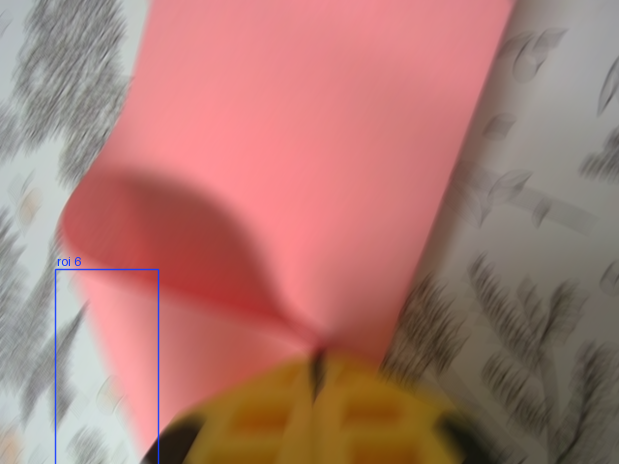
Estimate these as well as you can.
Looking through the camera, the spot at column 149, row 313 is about 9.1 cm away.
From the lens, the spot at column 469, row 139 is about 7.8 cm away.
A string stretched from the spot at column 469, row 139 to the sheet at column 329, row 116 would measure 3.1 cm.
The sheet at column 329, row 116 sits 8.6 cm from the camera.
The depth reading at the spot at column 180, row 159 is 10.4 cm.
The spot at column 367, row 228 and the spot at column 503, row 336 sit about 3.7 cm from each other.
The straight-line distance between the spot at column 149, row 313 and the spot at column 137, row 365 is 1.5 cm.
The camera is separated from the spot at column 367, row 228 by 8.5 cm.
